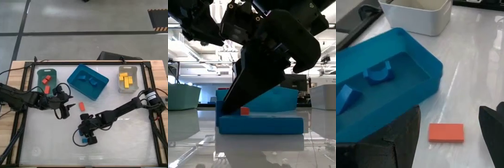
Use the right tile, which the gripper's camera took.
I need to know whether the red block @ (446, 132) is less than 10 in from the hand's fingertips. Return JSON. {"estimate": true}
